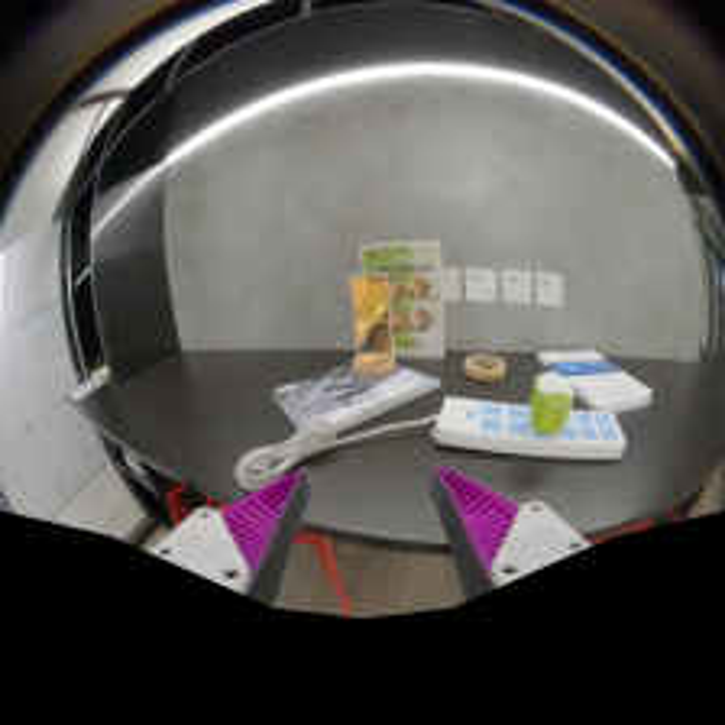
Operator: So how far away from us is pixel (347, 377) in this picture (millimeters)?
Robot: 651 millimeters
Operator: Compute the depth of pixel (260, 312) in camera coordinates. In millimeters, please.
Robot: 928 millimeters
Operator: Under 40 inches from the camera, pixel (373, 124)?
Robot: yep
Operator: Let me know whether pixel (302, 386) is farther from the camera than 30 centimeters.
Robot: yep
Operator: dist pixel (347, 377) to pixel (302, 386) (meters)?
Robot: 0.106 meters
